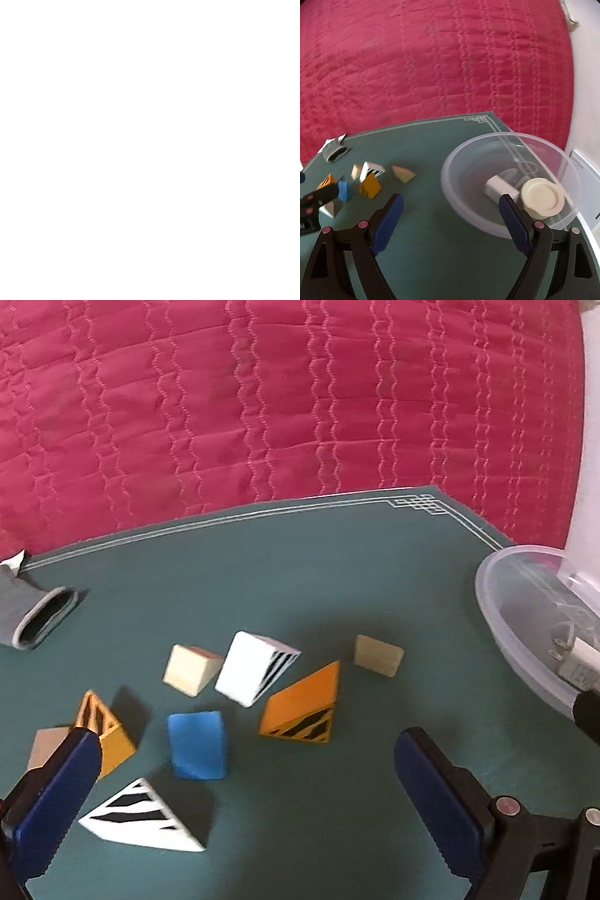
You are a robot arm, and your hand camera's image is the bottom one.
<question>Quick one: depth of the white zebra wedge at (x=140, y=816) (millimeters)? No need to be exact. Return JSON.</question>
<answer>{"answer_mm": 144}</answer>
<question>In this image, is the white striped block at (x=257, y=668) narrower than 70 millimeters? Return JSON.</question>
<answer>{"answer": true}</answer>
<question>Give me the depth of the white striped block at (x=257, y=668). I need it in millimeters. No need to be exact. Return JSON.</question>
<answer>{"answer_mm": 225}</answer>
